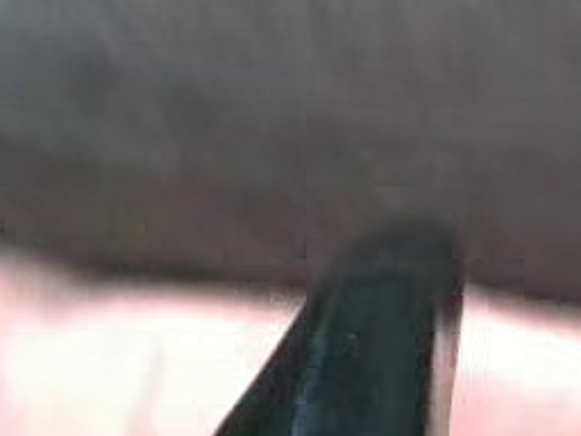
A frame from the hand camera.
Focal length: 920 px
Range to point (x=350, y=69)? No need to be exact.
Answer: 26 centimeters
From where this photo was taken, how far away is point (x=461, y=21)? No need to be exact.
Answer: 25 centimeters
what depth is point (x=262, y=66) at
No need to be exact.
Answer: 27 centimeters
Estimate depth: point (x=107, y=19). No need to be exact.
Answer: 29 centimeters
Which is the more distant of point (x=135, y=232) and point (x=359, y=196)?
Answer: Point (x=135, y=232)
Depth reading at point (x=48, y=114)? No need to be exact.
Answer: 31 centimeters
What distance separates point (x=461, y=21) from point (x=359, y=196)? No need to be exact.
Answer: 7 centimeters
